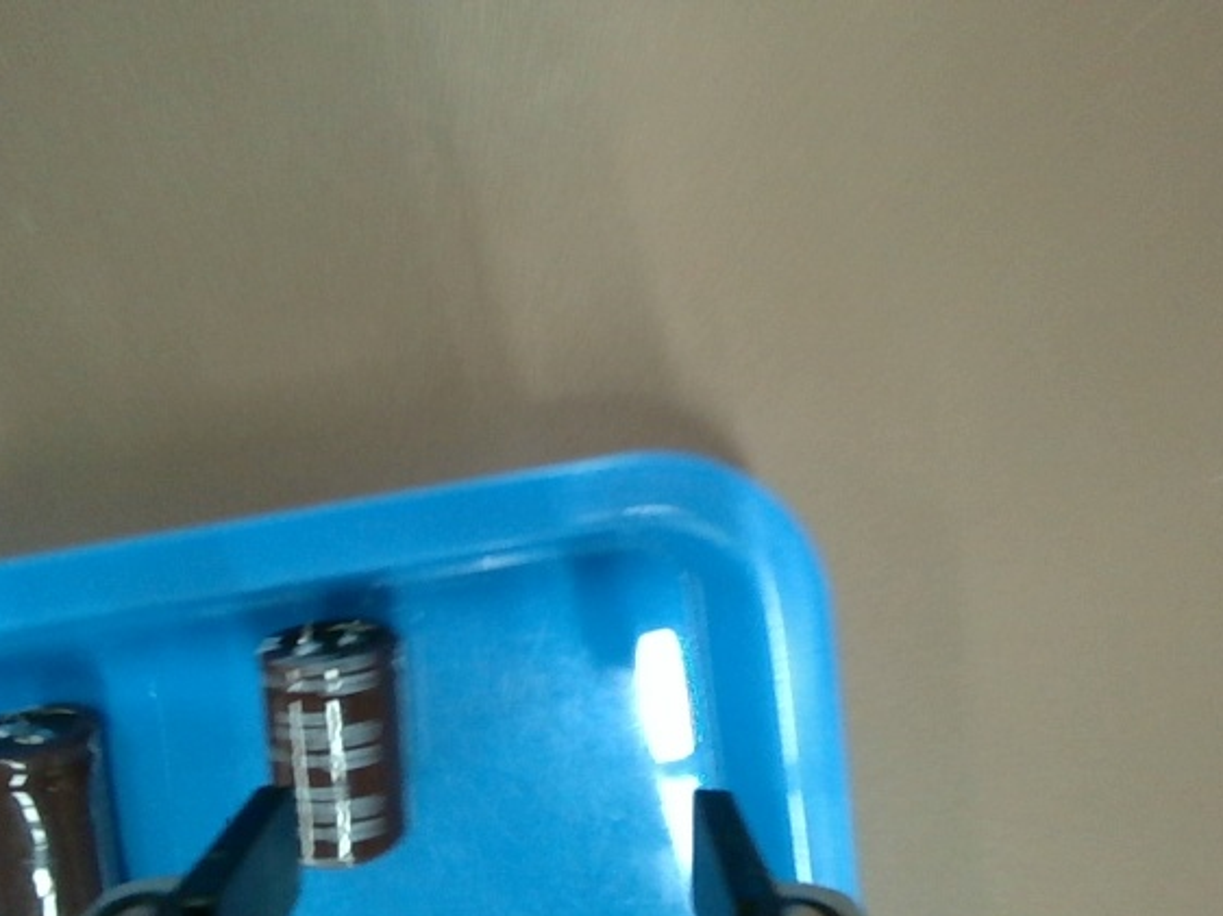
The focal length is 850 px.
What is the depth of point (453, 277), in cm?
18.2
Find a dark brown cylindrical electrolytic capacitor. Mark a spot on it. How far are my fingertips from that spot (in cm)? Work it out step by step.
Where the fingertips would meet: at (493, 850), depth ≈ 16.4 cm
Dark brown cylindrical electrolytic capacitor: at (329, 673), depth ≈ 16.4 cm
Forward = object depth − fingertip depth = 16.4 − 16.4 = 0.0 cm
Right of the fingertips ≈ -3.2 cm
Down from the fingertips ≈ -3.5 cm
Straight-line distance = √(forward² + right² + down²) = √(0.0² + (-3.2)² + (-3.5)²) = 4.7 cm
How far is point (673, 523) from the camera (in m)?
0.161
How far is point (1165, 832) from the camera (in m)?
0.215
